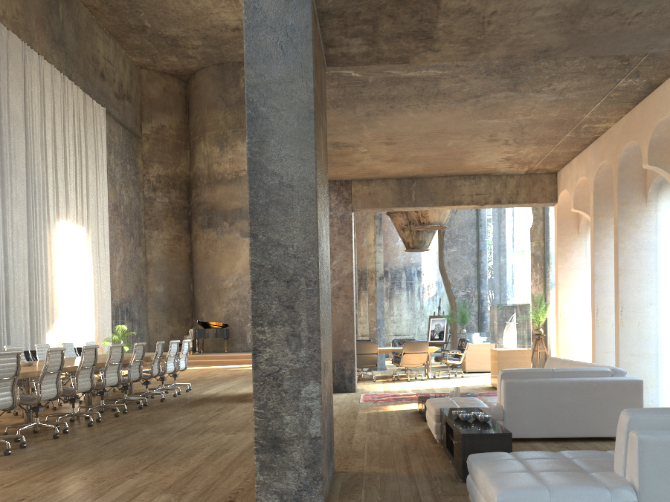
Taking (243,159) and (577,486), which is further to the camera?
(243,159)

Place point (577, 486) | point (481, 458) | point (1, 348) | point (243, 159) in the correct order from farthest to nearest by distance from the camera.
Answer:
point (243, 159), point (1, 348), point (481, 458), point (577, 486)

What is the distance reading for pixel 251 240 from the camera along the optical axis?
4.24 meters

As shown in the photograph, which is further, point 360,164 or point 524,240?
point 524,240

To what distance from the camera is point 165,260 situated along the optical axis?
26529mm

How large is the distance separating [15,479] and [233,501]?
2087 mm

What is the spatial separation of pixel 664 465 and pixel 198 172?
2528 centimetres

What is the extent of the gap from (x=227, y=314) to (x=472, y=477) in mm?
22386

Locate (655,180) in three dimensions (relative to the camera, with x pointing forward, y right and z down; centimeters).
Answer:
(872, 418, -91)

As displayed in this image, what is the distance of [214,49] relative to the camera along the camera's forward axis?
25.4 meters

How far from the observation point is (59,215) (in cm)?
1873

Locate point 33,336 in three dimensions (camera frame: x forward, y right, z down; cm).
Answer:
(1675, -776, 221)

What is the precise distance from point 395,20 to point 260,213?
1.66 metres

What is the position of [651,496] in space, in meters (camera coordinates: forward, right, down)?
(3.01, 1.53, 1.18)

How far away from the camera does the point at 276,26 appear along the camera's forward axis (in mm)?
4395

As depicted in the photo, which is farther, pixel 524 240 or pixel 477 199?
pixel 524 240

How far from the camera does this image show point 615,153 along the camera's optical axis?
909 centimetres

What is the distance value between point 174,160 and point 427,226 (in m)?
14.4

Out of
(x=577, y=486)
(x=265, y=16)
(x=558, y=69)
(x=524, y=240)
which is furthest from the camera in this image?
(x=524, y=240)

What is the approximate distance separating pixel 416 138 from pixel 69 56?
49.1 feet

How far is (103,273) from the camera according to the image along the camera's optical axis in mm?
21500

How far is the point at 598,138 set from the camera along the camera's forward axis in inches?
386

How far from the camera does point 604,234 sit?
9.86m
